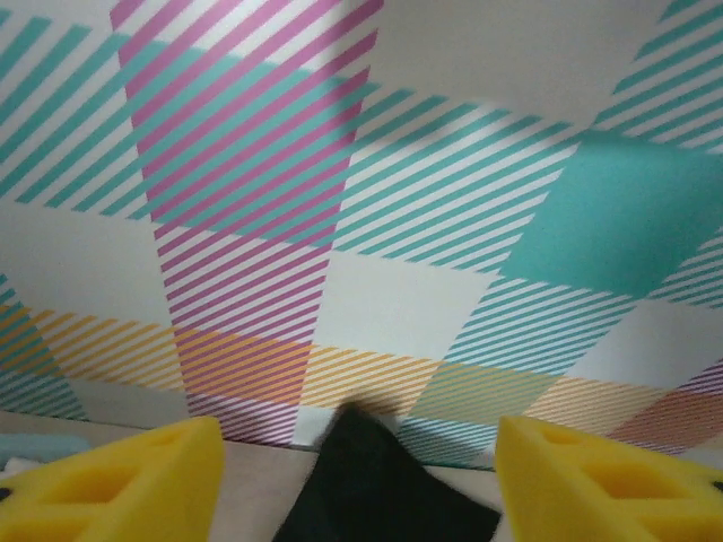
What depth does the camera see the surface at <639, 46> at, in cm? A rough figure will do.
approx. 15 centimeters
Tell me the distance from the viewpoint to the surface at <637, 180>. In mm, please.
approx. 184 millimeters
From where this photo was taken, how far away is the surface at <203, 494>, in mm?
approx. 84 millimeters
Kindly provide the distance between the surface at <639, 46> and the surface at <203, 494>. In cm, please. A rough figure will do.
approx. 18 centimeters
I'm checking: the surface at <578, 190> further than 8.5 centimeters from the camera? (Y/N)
Y
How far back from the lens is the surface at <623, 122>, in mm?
approx. 165 millimeters
